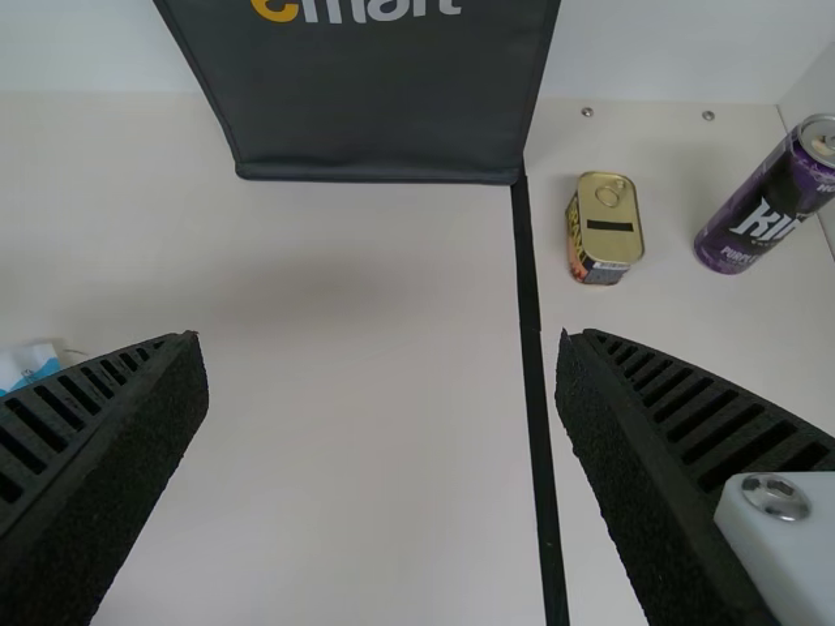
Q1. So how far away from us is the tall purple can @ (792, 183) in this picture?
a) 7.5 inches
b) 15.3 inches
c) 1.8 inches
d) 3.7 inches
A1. b)

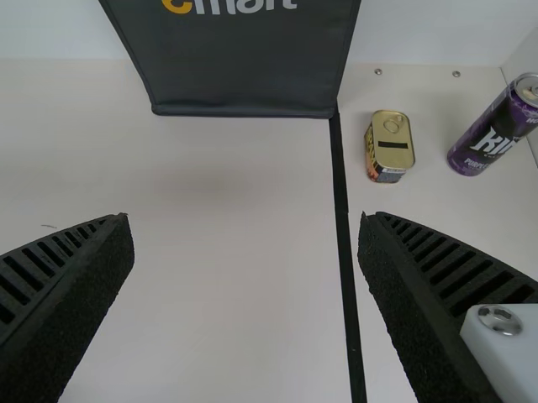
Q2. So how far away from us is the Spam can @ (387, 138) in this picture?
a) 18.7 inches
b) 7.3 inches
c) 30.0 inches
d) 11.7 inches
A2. a)

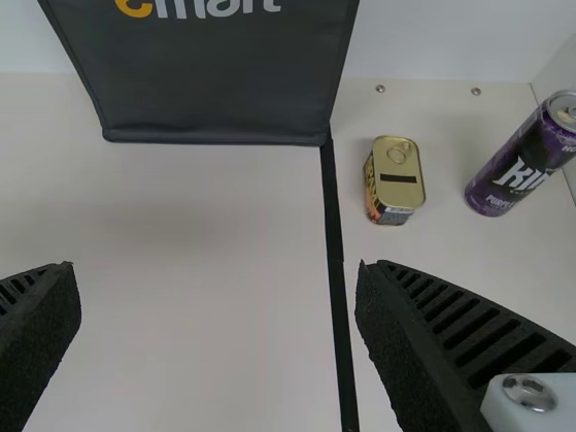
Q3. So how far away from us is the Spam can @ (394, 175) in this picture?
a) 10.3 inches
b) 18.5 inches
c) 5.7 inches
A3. b)

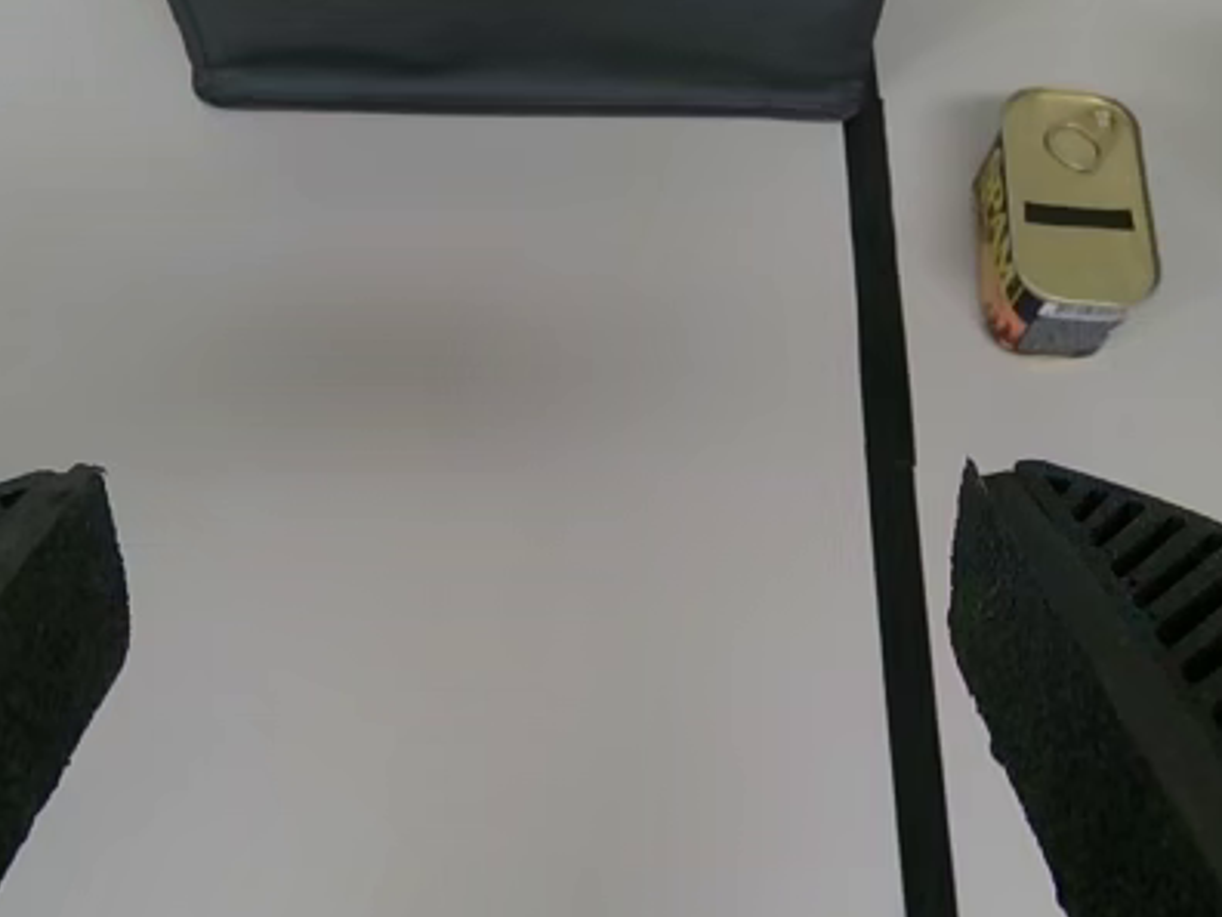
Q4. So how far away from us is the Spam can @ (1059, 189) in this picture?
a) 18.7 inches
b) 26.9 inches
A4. a)

